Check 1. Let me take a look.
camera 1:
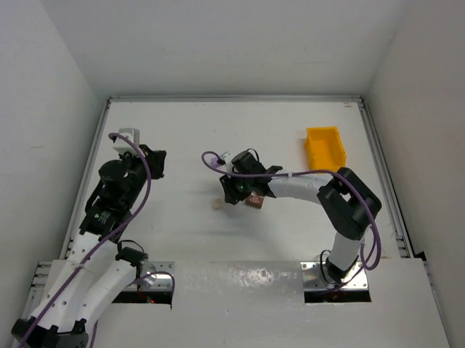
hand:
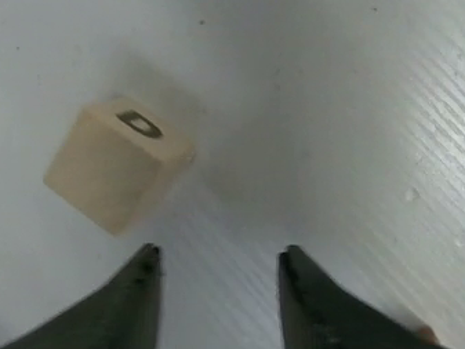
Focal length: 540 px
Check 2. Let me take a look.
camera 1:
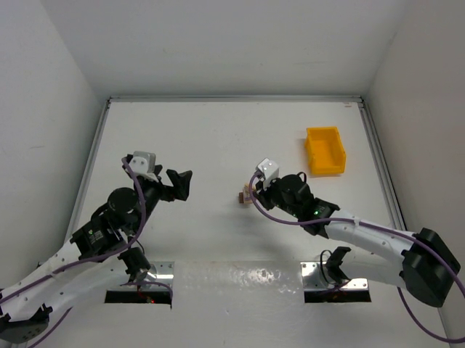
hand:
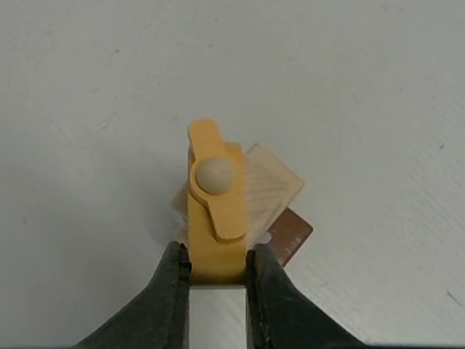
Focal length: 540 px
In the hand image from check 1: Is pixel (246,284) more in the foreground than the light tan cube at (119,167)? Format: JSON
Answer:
{"result": false}
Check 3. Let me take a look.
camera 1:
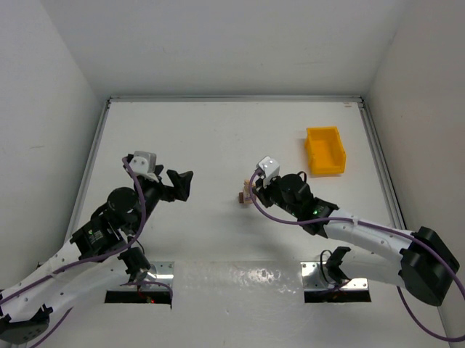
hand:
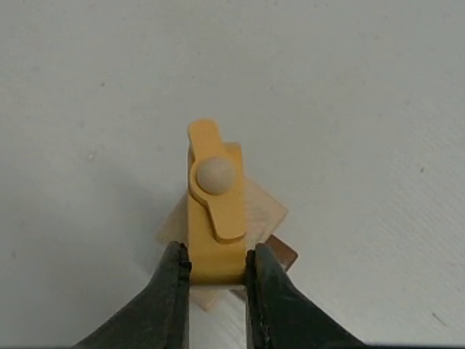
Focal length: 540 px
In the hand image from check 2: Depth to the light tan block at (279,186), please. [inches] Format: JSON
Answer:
{"result_in": 9.4}
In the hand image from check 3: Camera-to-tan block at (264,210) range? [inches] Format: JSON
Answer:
{"result_in": 9.6}
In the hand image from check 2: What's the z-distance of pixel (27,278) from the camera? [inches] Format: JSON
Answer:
{"result_in": 10.6}
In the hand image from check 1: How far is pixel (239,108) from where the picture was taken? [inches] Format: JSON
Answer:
{"result_in": 6.9}
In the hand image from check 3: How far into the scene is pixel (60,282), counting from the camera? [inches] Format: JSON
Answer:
{"result_in": 10.8}
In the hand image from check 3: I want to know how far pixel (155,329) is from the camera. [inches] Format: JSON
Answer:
{"result_in": 3.5}
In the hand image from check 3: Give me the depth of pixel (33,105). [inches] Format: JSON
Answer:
{"result_in": 12.0}
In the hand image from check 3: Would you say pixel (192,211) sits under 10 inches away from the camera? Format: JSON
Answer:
{"result": true}
